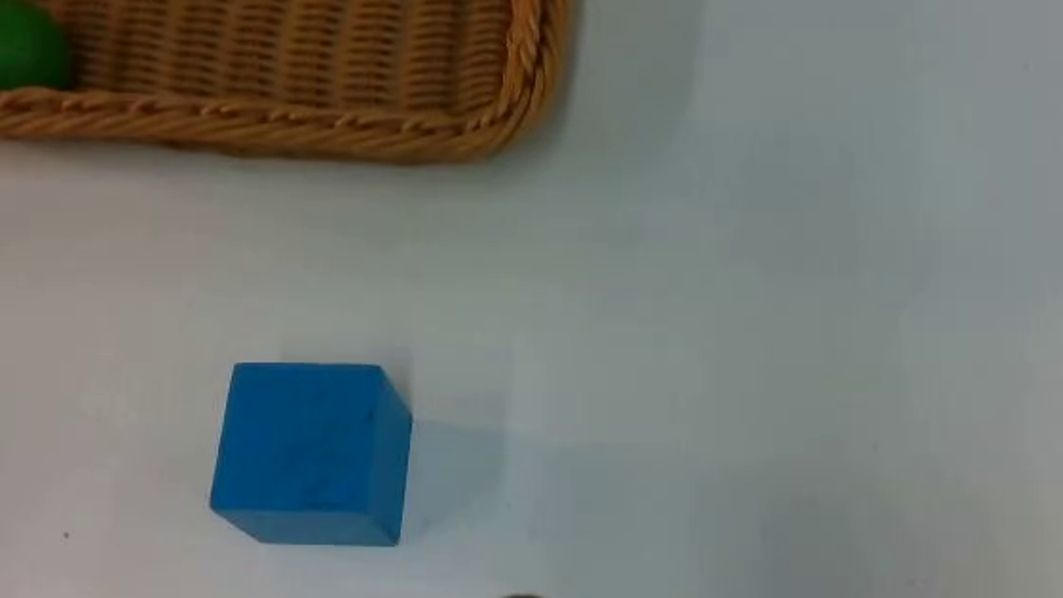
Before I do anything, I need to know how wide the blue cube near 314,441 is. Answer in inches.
2.4 inches
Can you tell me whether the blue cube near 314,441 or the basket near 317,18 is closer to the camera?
the blue cube
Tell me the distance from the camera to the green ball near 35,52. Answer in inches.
17.3 inches
